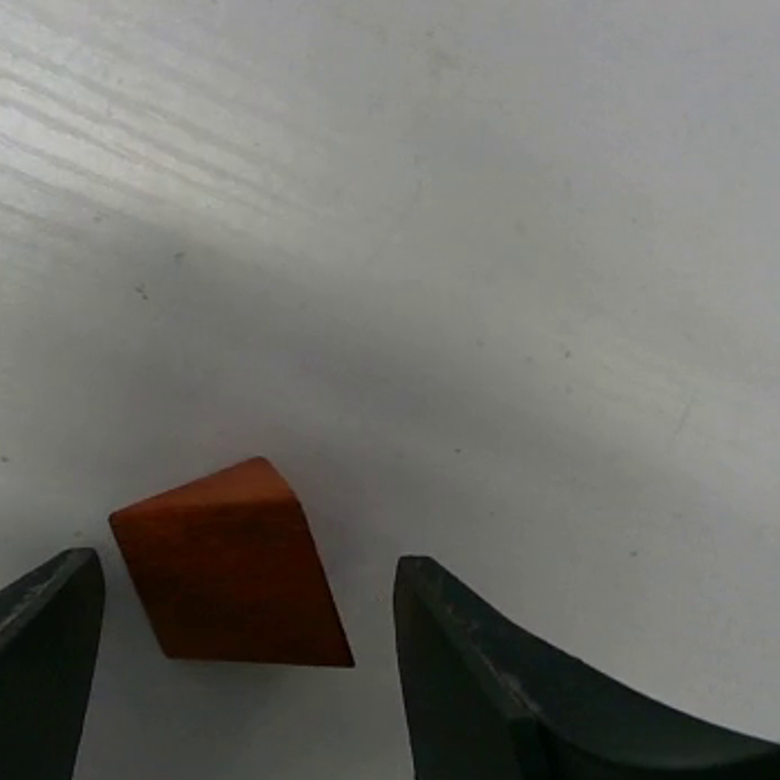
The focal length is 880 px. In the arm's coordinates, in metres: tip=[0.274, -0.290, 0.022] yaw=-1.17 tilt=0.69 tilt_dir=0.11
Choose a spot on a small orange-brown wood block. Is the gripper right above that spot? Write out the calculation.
Small orange-brown wood block: pixel (231, 582)
Where the gripper would land: (246, 572)
Offset right in the picture: about -0.003 m
Offset up in the picture: about 0.000 m
Picture right, in the arm's axes = (cos(yaw), sin(yaw)) = (cos(-1.17), sin(-1.17)) = (0.390, -0.921)
Picture up, in the arm's axes = (-sin(yaw), cos(yaw)) = (0.921, 0.390)
Move = offset right * picture right + offset up * picture up = -0.003 * (0.390, -0.921) + 0.000 * (0.921, 0.390) = (-0.001, 0.003) m
Goal = tip + move = (0.274, -0.290) + (-0.001, 0.003) = (0.273, -0.287) m
Length of the move = sqrt((-0.001)^2 + 0.003^2) = 0.003 m
Lined up (within 0.02 m)? 0.003 < 0.02, so yes
